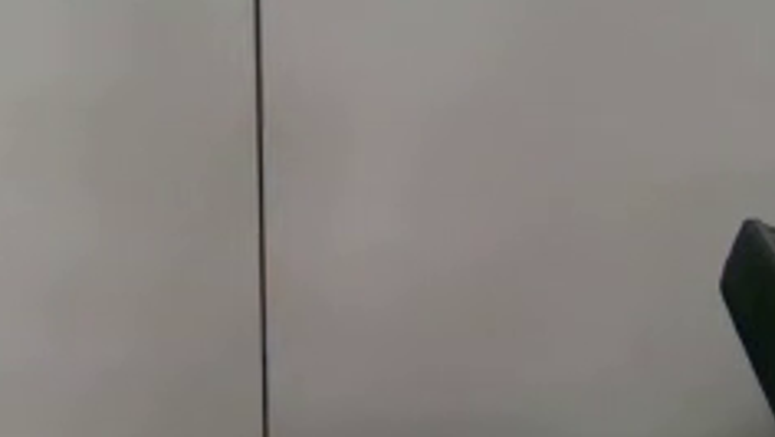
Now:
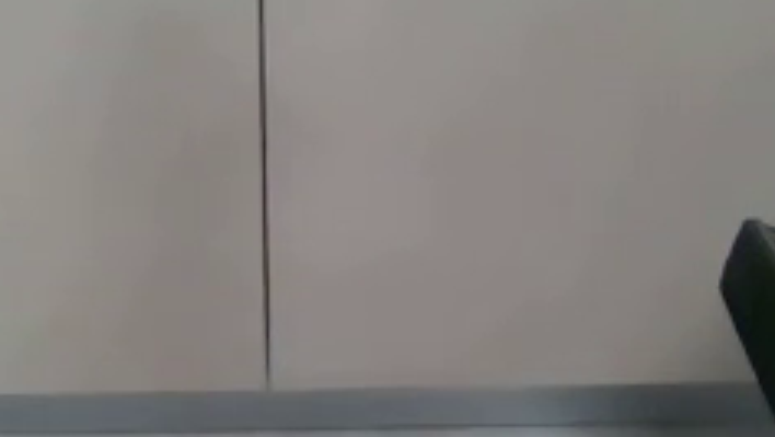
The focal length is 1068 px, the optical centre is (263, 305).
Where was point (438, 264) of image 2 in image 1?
[455, 361]
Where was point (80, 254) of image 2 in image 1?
[57, 352]
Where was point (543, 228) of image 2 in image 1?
[572, 324]
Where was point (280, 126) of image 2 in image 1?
[280, 220]
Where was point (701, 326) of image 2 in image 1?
[734, 413]
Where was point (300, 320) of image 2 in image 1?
[302, 417]
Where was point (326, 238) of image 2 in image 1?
[331, 334]
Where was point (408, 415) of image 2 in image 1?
out of view
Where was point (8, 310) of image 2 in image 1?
out of view
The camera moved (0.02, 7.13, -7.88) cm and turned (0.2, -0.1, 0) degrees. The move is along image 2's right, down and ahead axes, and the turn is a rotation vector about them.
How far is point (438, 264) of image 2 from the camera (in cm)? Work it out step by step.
Match in image 1: (455, 361)
Lens distortion: small
Without the rotation = (455, 361) rotated by (-0.2, 0.1, 0) degrees = (457, 365)
Parallax in y = 365 - 264 = 101 px
Pixels from centre = 365 - 305 = 60 px
Depth = (focal length · move down - pixels from centre · move ahead) / parallax = (1068 · 7.13 - 60 · (-7.88)) / 101 = (7614.84 - (-472.8)) / 101 = 8087.64 / 101 = 80.1 cm
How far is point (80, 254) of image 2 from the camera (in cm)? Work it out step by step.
Match in image 1: (57, 352)
Lens distortion: small
Without the rotation = (57, 352) rotated by (-0.2, 0.1, 0) degrees = (59, 356)
Parallax in y = 356 - 254 = 102 px
Pixels from centre = 356 - 305 = 51 px
Depth = (focal length · move down - pixels from centre · move ahead) / parallax = (1068 · 7.13 - 51 · (-7.88)) / 102 = (7614.84 - (-401.88)) / 102 = 8016.72 / 102 = 78.6 cm
